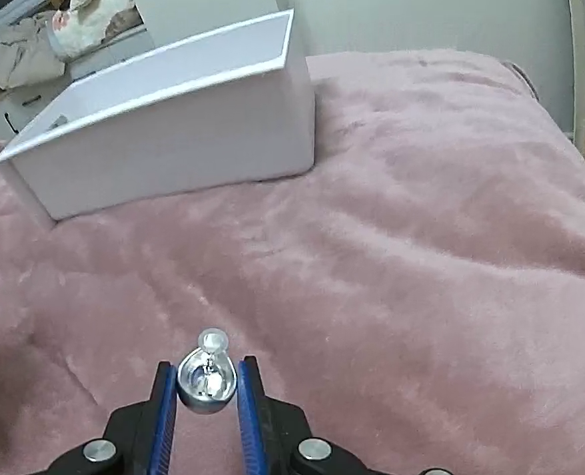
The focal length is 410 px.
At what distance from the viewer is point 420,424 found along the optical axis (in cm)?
14.0

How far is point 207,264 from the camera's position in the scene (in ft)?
0.861

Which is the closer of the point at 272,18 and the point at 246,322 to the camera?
the point at 246,322

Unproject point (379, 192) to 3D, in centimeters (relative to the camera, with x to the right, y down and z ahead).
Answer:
(5.7, -2.9, 26.2)

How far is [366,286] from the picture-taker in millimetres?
206

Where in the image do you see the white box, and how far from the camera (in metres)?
(181,144), 0.311 metres

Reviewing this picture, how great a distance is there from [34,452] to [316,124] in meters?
0.349

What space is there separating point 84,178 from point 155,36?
34.88 inches

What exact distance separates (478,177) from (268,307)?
0.153 meters

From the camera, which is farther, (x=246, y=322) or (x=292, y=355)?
(x=246, y=322)

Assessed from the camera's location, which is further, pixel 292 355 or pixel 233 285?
pixel 233 285

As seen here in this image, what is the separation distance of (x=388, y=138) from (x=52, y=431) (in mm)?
311

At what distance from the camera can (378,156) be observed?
0.295 metres

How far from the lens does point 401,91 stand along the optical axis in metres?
0.369

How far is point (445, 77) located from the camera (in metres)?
0.375

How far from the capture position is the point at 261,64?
25.9cm

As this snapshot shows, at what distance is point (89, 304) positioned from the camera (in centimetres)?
27.2

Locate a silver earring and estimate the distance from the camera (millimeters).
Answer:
(206,386), 112 millimeters

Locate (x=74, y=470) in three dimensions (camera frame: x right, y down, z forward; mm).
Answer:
(-40, 45, 61)
